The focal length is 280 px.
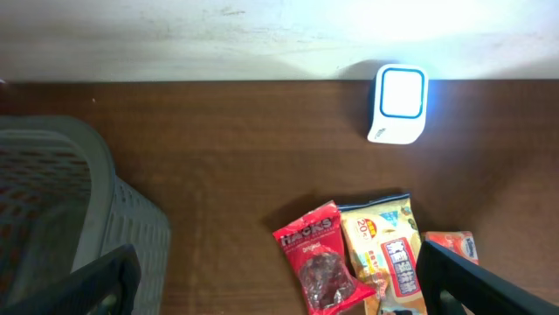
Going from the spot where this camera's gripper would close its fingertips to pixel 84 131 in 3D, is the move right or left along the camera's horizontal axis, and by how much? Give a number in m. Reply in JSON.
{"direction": "left", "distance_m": 0.171}

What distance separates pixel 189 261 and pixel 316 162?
28.4 cm

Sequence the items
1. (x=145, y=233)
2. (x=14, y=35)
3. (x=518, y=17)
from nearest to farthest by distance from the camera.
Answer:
(x=145, y=233), (x=518, y=17), (x=14, y=35)

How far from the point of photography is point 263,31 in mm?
471

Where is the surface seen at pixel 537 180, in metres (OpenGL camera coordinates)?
(0.479, -0.042, -0.522)

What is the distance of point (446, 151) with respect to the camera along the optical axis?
0.542 metres

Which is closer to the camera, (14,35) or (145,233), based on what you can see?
(145,233)

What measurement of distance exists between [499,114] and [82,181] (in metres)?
0.747

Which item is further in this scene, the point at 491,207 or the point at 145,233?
the point at 491,207

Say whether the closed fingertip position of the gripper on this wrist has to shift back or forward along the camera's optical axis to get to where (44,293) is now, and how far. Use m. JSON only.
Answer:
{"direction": "back", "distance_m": 0.032}

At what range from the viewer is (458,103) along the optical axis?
57.6cm

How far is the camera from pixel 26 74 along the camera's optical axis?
1.901ft

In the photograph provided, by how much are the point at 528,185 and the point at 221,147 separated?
57.9 centimetres

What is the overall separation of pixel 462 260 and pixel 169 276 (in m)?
0.490

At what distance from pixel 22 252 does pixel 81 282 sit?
537 mm

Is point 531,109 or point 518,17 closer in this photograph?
point 518,17

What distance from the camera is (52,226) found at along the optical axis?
47.7 centimetres

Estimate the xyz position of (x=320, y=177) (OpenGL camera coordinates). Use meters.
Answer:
(0.075, -0.035, -0.528)

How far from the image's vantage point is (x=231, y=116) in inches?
22.45

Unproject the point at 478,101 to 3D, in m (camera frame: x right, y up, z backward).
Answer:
(0.406, 0.115, -0.576)

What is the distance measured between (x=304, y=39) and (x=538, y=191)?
1.668 ft

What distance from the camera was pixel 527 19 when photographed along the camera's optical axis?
17.47 inches

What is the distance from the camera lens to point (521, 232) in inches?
19.36

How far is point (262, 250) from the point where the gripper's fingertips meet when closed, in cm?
41.2

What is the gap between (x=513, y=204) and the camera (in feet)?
1.666

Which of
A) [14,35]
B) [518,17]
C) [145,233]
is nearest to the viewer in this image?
[145,233]

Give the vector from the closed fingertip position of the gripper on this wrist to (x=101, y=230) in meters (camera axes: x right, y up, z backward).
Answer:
(-0.140, -0.023, -0.127)
